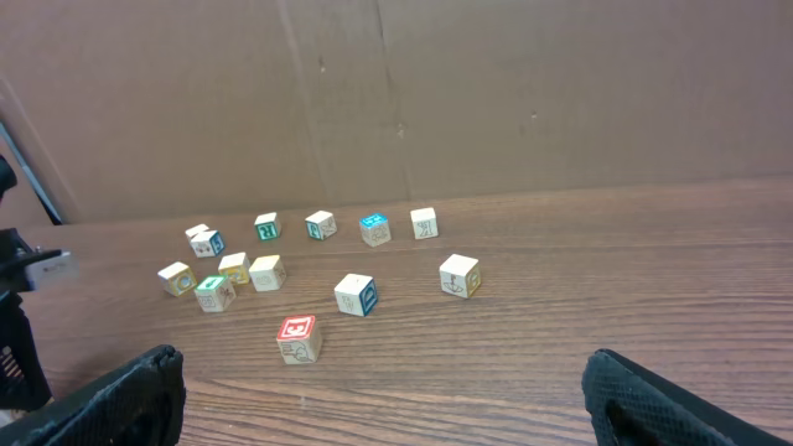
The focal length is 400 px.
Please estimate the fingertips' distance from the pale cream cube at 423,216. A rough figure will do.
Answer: 43 cm
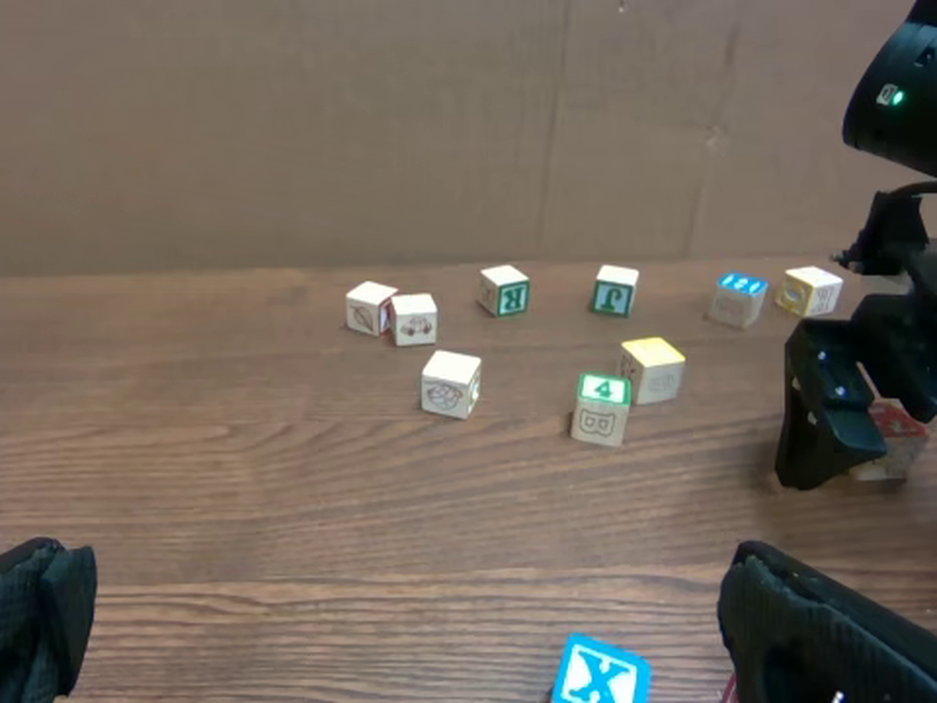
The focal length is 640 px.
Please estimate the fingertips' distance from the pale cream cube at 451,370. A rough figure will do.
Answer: 30 cm
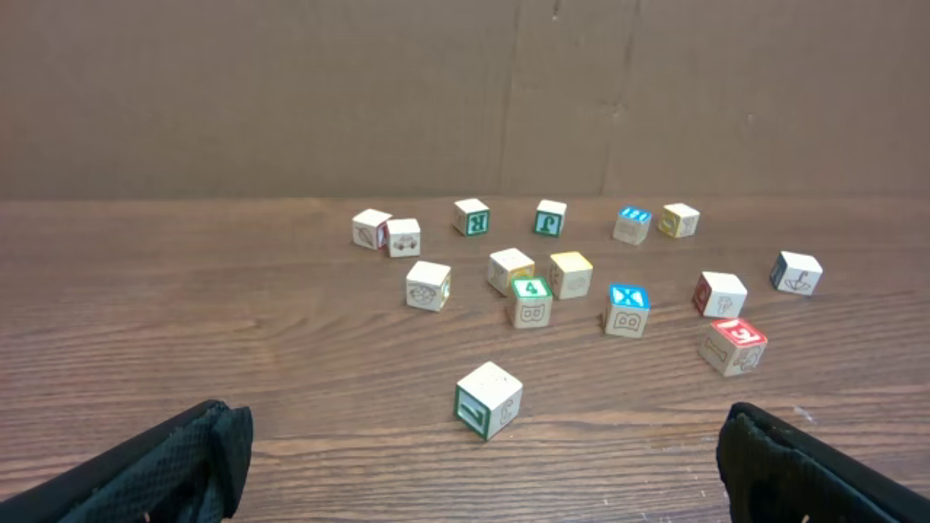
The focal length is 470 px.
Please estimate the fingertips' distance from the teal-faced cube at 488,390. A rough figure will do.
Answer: 20 cm
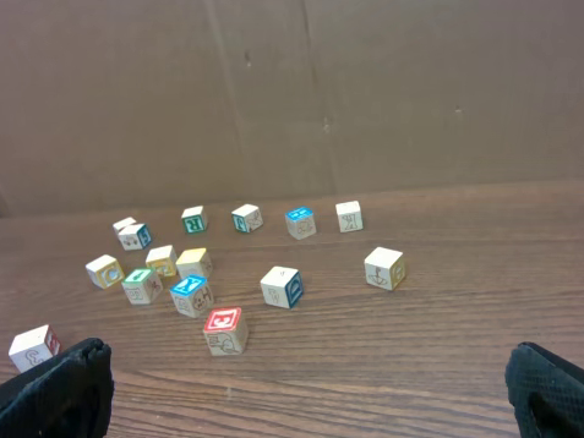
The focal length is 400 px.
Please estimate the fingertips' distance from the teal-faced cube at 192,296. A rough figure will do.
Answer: 35 cm
